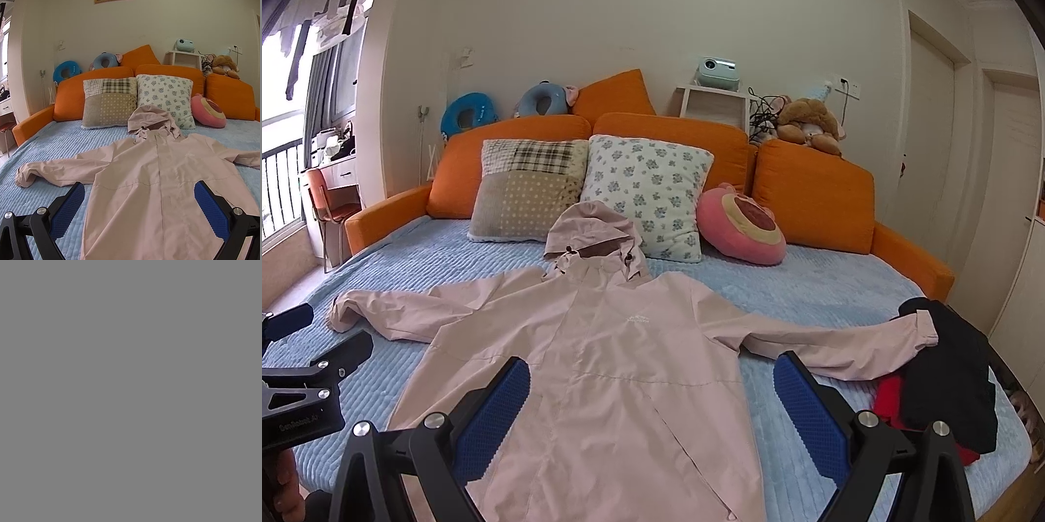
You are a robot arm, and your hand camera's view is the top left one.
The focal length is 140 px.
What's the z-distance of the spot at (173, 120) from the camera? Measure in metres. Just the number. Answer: 0.769
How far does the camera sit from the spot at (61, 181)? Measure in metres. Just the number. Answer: 0.462
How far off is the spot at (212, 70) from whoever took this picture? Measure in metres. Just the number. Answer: 1.104
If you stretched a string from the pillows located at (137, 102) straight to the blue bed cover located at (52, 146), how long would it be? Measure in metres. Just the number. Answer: 0.626
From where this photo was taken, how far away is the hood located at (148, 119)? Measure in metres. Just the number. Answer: 0.809
